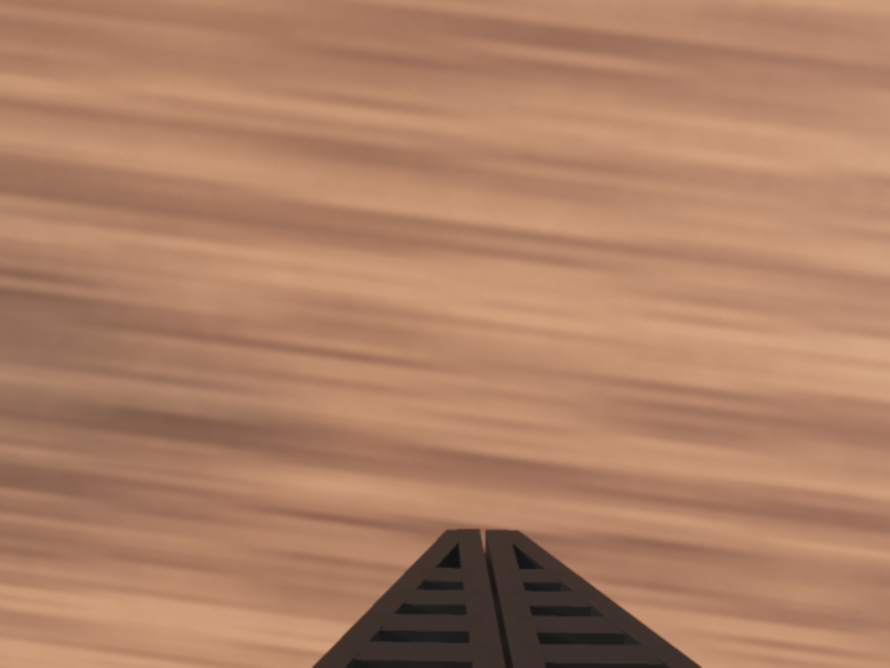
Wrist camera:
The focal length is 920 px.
Only counting the approach direction, point (331, 205) is forward of the fingertip plane by 0.04m.
Only counting the approach direction, point (652, 388) is forward of the fingertip plane by 0.04m.
The gripper-frame vertical offset from the gripper line to point (331, 205) comes out to 0.05m up.
Relative to the end effector, point (652, 388) falls on the right.
Horizontally, point (331, 205) is offset from the gripper to the left.
